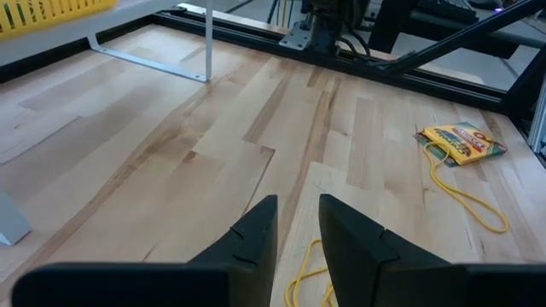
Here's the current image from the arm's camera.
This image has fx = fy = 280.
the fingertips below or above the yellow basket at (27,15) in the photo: Below.
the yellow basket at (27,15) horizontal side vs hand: Left.
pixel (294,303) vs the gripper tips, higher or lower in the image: Lower.
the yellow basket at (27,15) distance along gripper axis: 8.5 centimeters.
